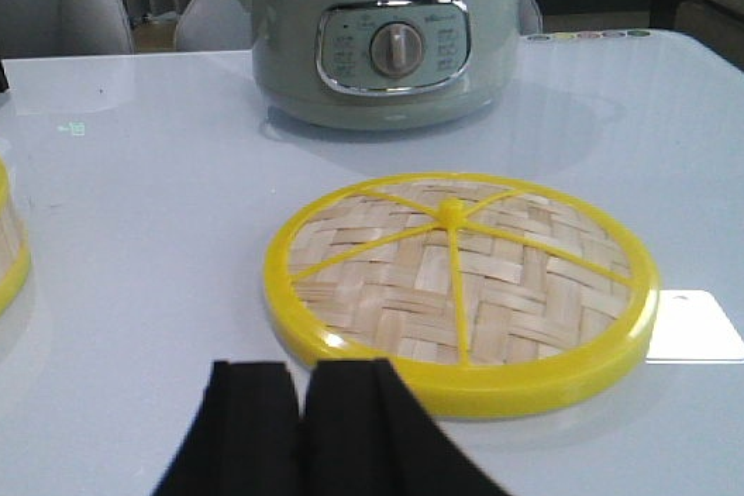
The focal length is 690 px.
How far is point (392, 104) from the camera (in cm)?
55.7
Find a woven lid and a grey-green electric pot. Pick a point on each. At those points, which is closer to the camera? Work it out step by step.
Woven lid: at (506, 296), depth ≈ 34.8 cm
Grey-green electric pot: at (381, 7), depth ≈ 52.1 cm
Comparison: 34.8 < 52.1
Closer to the camera: woven lid
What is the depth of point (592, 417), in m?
0.318
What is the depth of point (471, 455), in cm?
30.4
